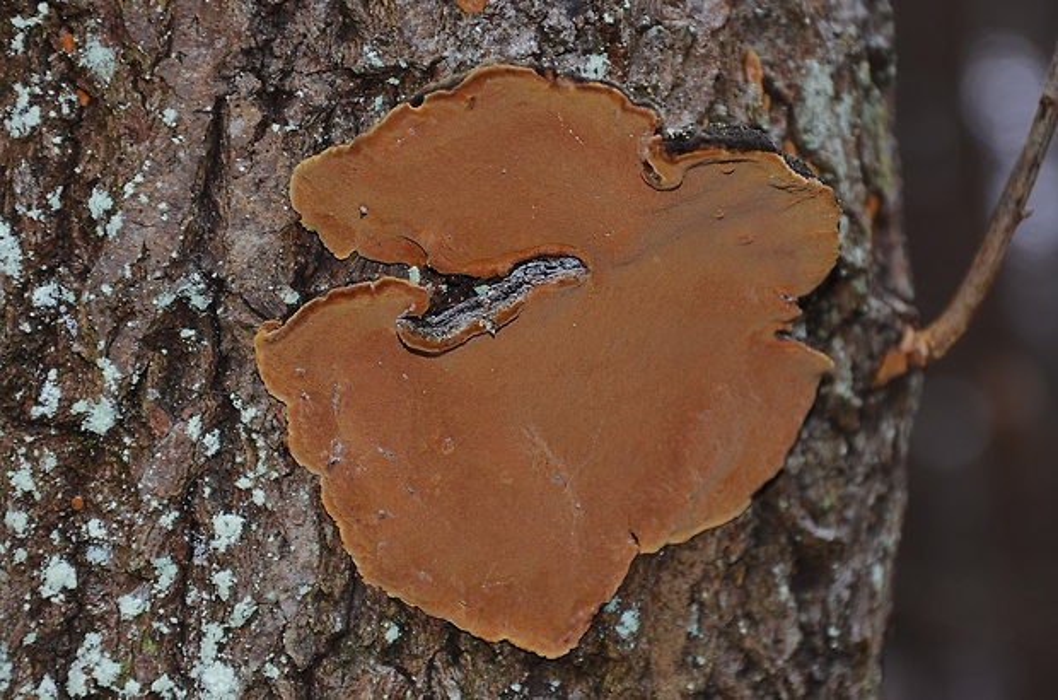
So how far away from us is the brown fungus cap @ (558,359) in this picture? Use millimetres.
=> 235 mm
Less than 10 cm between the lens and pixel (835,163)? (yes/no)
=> No
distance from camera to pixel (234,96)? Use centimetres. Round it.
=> 24 cm
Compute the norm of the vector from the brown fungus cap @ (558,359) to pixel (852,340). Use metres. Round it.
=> 0.07 m
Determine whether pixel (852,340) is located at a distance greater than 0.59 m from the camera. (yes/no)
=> No
